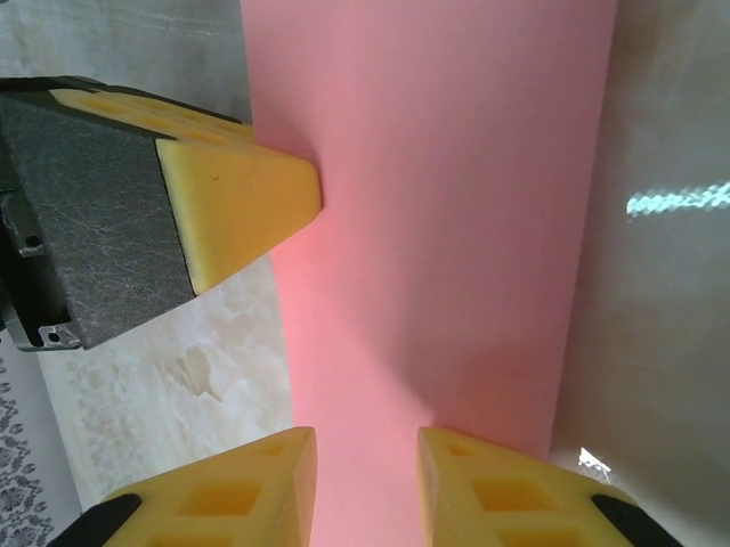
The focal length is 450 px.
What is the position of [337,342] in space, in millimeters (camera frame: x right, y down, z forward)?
(-9, 19, 134)

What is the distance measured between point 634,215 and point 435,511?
0.059 meters

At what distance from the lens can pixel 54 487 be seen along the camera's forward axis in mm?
604

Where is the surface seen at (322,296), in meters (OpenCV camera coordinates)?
(-0.013, 0.005, 0.134)

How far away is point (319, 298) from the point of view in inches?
5.31

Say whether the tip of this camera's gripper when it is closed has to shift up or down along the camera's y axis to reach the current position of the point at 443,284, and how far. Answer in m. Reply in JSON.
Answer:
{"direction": "up", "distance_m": 0.034}

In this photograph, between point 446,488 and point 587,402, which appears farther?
point 587,402

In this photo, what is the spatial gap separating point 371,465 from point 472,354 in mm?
58

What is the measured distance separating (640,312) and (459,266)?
36mm

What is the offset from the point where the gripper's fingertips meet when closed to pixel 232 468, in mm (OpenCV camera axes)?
(-22, -5, -22)

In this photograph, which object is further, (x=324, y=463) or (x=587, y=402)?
(x=324, y=463)

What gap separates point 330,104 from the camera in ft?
0.376

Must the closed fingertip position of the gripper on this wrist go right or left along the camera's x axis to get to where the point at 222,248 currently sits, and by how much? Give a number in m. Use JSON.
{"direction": "left", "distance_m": 0.030}

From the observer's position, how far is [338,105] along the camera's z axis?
4.45 inches

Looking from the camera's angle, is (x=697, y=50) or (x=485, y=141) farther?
(x=485, y=141)

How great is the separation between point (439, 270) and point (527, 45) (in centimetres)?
4.8

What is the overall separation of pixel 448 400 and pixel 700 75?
0.263 ft

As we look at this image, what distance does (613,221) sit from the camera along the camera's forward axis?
0.255 feet

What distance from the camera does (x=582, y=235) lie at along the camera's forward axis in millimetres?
82

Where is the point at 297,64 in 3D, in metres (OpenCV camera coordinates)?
(-0.018, -0.057, 0.119)

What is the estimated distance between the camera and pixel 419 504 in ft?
0.423

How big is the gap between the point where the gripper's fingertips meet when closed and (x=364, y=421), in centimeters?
4.2

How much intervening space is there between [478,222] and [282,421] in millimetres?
117

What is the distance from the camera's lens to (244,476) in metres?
0.070

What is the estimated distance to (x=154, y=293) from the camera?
8.8 cm

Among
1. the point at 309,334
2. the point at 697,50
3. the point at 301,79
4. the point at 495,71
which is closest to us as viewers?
the point at 697,50

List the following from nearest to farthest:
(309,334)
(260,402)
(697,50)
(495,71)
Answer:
(697,50) → (495,71) → (309,334) → (260,402)
